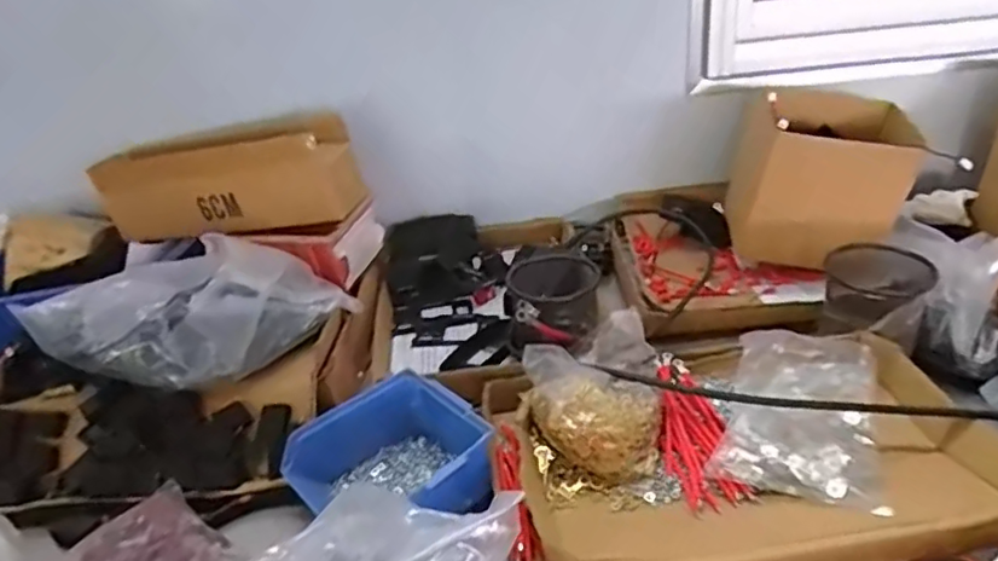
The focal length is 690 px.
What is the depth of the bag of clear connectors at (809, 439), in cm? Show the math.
Edges: (798, 334), (798, 497)
Real size ≈ 12.8 cm
Size in pixels = 497 − 334 = 163 px
Distance = focal length × real size ÷ size in pixels = 690 × 12.8 ÷ 163 = 54.2 cm
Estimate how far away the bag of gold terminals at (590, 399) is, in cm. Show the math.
Edges: (615, 310), (615, 484)
Real size ≈ 14.6 cm
Size in pixels = 484 − 310 = 174 px
Distance = focal length × real size ÷ size in pixels = 690 × 14.6 ÷ 174 = 57.9 cm
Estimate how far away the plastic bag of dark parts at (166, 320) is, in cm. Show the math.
Edges: (33, 340), (348, 294)
Real size ≈ 29.6 cm
Size in pixels = √((348 − 33)² + (340 − 294)²) = 318 px
Distance = focal length × real size ÷ size in pixels = 690 × 29.6 ÷ 318 = 64.2 cm
